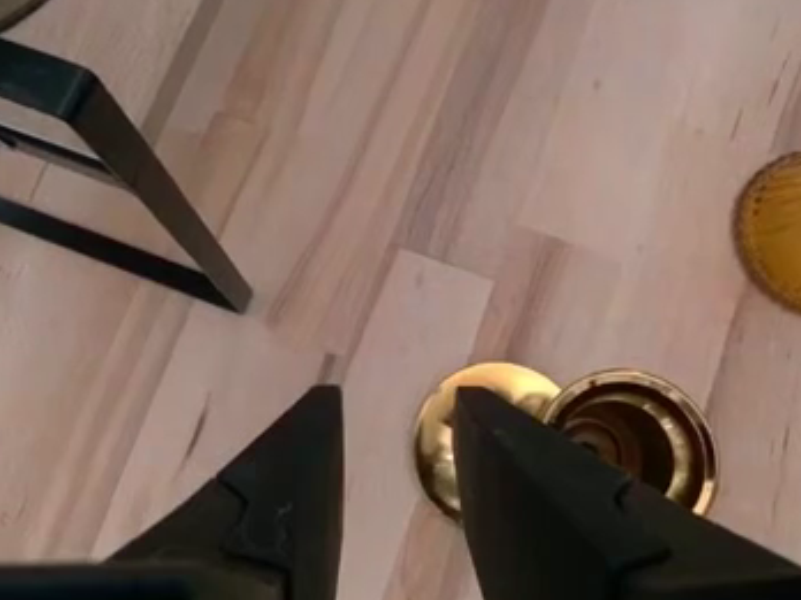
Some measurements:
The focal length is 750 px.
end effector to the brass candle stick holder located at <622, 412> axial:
27 millimeters
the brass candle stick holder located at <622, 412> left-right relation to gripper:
right
